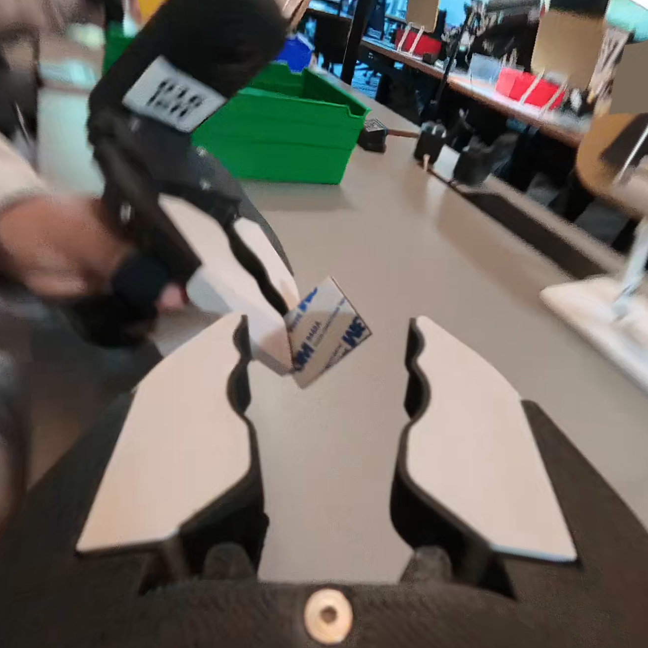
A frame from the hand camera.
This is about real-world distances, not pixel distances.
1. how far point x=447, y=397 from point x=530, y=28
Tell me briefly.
332 centimeters or so.
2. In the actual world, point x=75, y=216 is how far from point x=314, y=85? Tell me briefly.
Around 54 centimeters.
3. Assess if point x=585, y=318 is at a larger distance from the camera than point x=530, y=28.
no
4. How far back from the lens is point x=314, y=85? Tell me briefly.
63 centimeters or so.
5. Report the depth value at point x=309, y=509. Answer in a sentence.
The depth is 21 centimeters.
